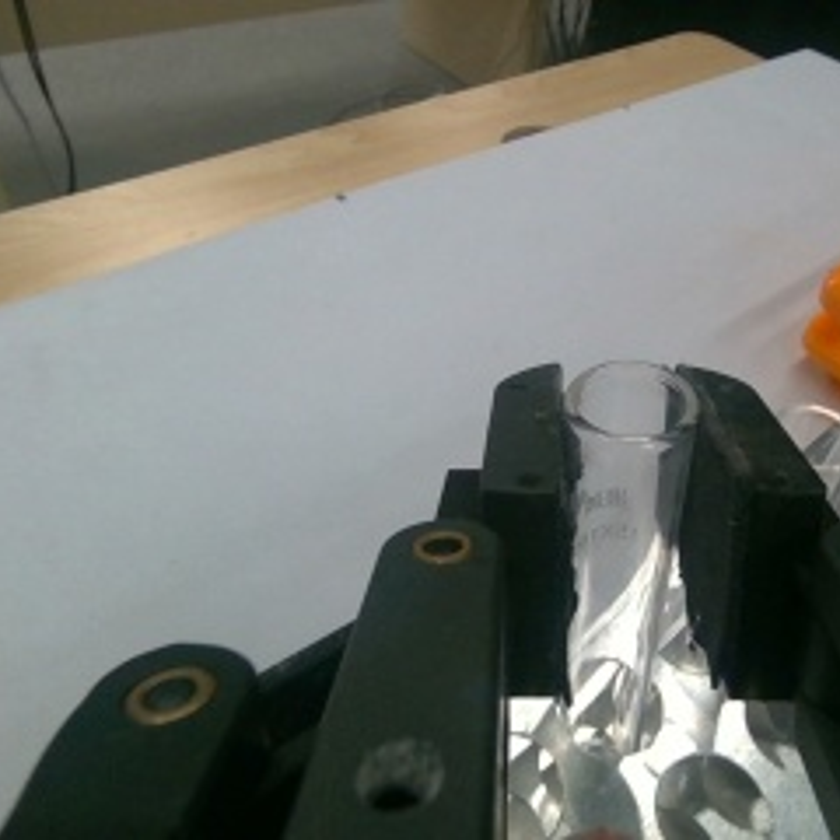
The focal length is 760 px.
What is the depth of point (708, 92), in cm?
49.6
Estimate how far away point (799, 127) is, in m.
0.47
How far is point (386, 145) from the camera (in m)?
0.45
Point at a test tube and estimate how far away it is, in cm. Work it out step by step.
Pixel: (628, 400)
Opposite edges: (630, 362), (630, 750)
Span in pixels = 750 - 362 = 388 px
Physical span: about 5.6 cm
Distance from the camera = focal length * physical span / span in pixels = 760 * 5.6 / 388 = 11.0 cm
